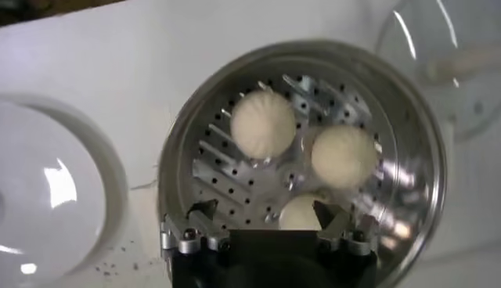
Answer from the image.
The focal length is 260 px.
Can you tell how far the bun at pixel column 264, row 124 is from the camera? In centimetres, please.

27.0 cm

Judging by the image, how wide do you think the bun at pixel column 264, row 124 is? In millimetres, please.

77 mm

